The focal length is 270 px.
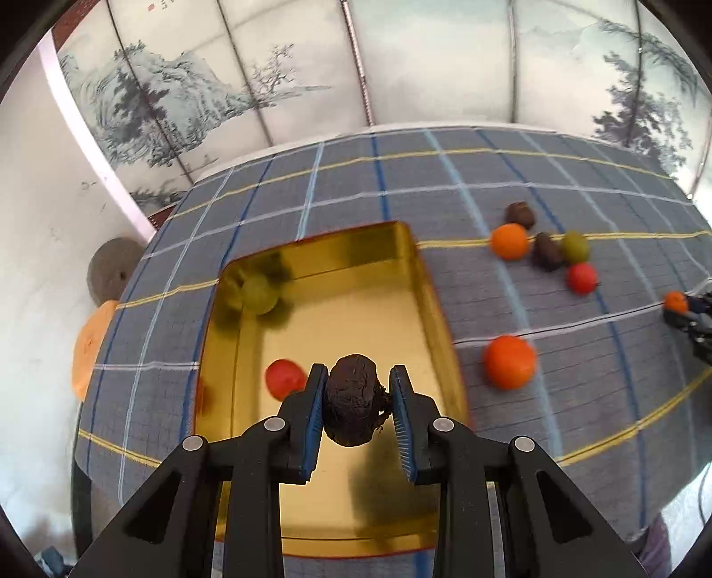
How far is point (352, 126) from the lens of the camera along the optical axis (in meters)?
0.81

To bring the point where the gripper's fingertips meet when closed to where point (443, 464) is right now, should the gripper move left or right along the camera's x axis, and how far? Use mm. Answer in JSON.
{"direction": "right", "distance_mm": 24}

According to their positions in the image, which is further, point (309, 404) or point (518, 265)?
point (518, 265)

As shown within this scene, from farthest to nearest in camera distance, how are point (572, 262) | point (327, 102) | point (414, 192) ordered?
point (327, 102), point (414, 192), point (572, 262)

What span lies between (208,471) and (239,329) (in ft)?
0.67

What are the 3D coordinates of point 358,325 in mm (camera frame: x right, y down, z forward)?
(2, 21, 232)

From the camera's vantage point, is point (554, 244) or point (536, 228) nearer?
point (554, 244)

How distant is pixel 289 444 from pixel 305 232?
11.00 inches

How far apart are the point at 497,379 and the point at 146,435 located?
13.08 inches

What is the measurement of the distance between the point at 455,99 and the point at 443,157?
53.9cm

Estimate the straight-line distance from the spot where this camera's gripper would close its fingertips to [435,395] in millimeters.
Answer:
87

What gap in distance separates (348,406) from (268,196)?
38.4 cm

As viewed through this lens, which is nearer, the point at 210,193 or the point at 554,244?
the point at 554,244

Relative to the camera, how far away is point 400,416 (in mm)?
85

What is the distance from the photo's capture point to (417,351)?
0.686ft

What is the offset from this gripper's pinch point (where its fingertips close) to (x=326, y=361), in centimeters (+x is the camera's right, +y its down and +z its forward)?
(-2.5, 1.5, 8.8)

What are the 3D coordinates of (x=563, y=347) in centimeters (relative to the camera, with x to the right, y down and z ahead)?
(17.3, 3.9, 18.0)

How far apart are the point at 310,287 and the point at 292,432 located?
0.653 feet

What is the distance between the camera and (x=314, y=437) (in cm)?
7.8

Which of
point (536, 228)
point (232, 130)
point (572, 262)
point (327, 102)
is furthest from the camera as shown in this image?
point (232, 130)

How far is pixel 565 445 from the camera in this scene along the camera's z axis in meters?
0.14

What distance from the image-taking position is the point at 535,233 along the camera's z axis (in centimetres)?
25.4

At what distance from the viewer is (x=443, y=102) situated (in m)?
0.67

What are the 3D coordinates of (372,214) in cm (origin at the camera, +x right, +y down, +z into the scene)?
(1.8, -10.4, 31.5)

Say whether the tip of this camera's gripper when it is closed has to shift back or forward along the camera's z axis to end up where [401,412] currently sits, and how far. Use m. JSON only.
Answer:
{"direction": "back", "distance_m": 0.045}

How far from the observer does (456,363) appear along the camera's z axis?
14.9 cm

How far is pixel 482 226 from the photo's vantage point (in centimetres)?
27.3
